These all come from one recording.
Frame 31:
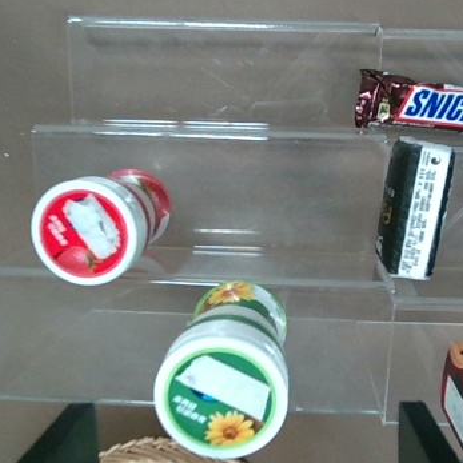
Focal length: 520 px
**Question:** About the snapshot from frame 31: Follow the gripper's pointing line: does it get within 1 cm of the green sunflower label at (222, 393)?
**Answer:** nope

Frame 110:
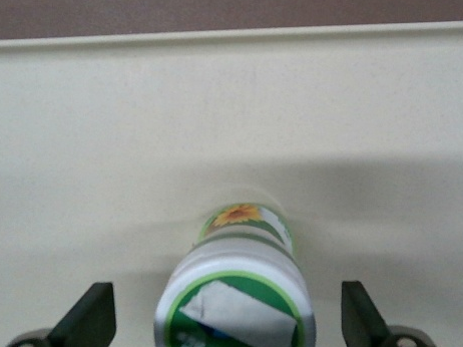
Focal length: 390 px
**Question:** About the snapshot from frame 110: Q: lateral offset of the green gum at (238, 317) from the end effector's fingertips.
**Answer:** 0.5 cm right to line up with the green gum at (238, 317).

